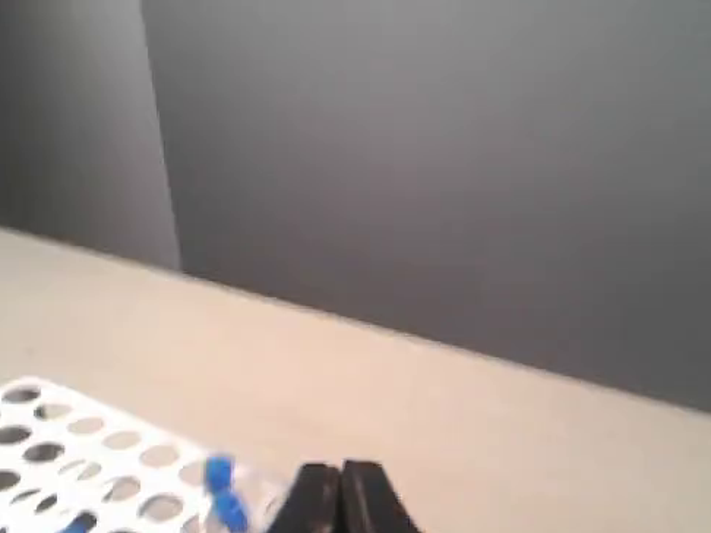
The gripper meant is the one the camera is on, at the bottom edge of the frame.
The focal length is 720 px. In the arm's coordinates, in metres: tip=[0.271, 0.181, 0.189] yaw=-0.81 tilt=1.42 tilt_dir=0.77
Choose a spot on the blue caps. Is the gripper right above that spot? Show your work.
Blue caps: at (218, 472)
Going straight down, the gripper lands: below the image
Error right in the image: about -0.051 m
Error up in the image: about 0.128 m
Image right, in the arm's axes = (cos(yaw), sin(yaw)) = (cos(-0.81), sin(-0.81)) = (0.689, -0.724)
Image up, in the arm's axes = (-sin(yaw), cos(yaw)) = (0.724, 0.689)
Move = error right * image right + error up * image up = -0.051 * (0.689, -0.724) + 0.128 * (0.724, 0.689) = (0.058, 0.125) m
Target = tip + move = (0.271, 0.181) + (0.058, 0.125) = (0.329, 0.306) m
Distance to move = sqrt(0.058^2 + 0.125^2) = 0.138 m
Lined up (within 0.02 m)? 0.138 >= 0.02, so no
